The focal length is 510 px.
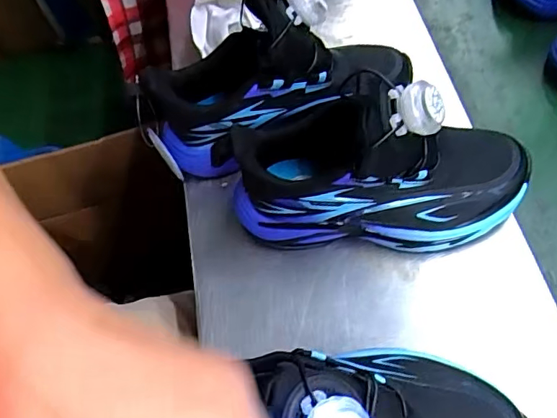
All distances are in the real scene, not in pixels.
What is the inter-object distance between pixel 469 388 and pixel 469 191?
0.126 meters

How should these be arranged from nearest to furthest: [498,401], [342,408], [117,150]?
1. [342,408]
2. [498,401]
3. [117,150]

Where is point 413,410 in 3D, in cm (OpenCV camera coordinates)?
(7.0, 10.4, 26.2)

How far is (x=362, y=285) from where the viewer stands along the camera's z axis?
1.176 feet

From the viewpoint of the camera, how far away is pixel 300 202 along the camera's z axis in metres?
0.331

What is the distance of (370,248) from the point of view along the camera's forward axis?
0.372 meters

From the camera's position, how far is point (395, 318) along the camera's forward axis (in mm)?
343

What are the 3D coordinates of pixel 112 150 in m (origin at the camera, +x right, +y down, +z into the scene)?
(-0.248, -0.087, 0.762)

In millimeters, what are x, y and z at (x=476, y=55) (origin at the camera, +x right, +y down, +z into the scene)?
(183, -142, 470)

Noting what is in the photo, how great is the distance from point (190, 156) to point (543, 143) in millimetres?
291

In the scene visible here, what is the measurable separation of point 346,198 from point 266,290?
9.1cm

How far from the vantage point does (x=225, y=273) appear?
0.375 m

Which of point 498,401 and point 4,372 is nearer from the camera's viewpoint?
point 4,372

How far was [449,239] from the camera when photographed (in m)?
0.349

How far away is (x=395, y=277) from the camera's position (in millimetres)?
357

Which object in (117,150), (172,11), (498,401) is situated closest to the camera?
(498,401)

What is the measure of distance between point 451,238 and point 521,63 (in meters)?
0.215

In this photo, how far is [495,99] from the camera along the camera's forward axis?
0.445 meters

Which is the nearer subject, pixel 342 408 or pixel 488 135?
pixel 342 408

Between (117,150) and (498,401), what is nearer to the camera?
(498,401)

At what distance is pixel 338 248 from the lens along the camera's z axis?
0.378 m

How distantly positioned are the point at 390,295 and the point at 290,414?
14.8cm

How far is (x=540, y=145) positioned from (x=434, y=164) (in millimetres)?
156
